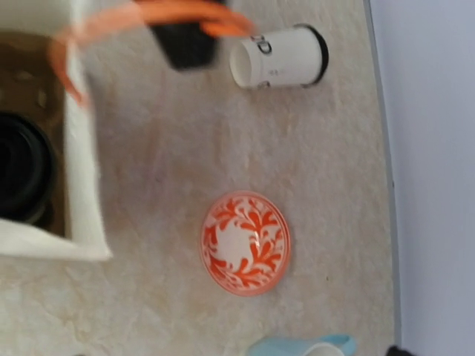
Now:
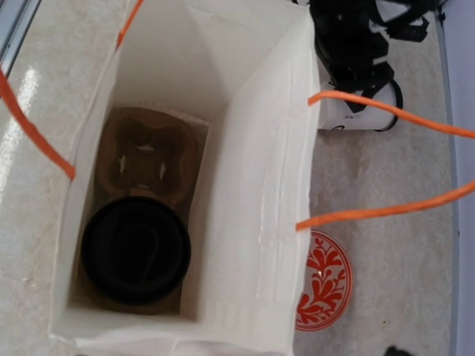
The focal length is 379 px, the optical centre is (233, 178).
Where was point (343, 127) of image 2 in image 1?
[268, 83]
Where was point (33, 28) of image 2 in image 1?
out of view
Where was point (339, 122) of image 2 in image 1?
[264, 78]
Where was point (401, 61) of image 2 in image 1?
[325, 14]
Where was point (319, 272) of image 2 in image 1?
[256, 234]
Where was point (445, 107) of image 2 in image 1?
[372, 60]
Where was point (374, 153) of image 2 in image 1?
[303, 109]
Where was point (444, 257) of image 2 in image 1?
[380, 209]
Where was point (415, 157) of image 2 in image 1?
[345, 111]
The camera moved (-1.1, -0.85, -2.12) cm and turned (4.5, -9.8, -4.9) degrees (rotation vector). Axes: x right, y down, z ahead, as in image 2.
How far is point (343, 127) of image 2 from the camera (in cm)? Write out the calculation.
Same point in image 1: (268, 83)
Lens distortion: small
Without the rotation = (268, 83) rotated by (-4.5, 9.8, 4.9) degrees = (341, 118)
Shift in y = 118 - 127 = -9 px, too small to triangulate
Depth ≈ 51.0 cm
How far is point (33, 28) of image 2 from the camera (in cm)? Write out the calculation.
Same point in image 1: out of view, so can't triangulate
Depth ≈ 42.7 cm
